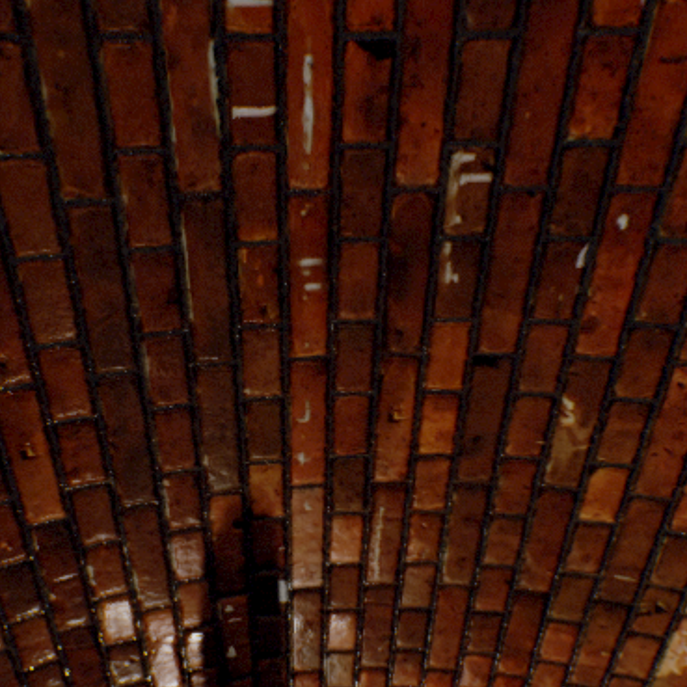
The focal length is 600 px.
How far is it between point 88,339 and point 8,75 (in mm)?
423

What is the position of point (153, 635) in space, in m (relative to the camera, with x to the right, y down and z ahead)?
(-0.47, 0.73, 1.36)

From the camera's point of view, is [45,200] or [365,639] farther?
[365,639]

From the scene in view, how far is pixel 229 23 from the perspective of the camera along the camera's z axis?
95cm

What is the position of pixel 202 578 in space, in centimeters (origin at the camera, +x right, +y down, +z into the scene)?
(-34, 56, 134)

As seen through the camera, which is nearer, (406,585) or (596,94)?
(596,94)

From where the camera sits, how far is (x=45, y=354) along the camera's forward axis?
1032mm

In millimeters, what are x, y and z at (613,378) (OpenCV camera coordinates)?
(527, 79, 1236)

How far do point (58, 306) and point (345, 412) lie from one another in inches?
23.4

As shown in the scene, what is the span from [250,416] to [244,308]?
9.2 inches

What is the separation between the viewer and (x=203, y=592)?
136 cm

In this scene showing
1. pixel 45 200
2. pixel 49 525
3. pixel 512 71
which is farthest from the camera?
pixel 49 525

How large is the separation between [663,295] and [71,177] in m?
1.05

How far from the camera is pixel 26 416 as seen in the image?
1.06 m

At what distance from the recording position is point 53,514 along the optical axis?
115 centimetres

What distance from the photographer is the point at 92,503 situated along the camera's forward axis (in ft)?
3.85

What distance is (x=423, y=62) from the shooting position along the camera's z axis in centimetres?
102

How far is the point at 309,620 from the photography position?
1.47m

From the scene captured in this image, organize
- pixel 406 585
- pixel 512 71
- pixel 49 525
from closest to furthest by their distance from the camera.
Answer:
pixel 512 71 < pixel 49 525 < pixel 406 585

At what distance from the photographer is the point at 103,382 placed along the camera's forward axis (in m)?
1.09

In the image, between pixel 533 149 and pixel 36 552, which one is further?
pixel 36 552

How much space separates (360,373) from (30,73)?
75 cm

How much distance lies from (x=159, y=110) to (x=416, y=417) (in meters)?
0.75
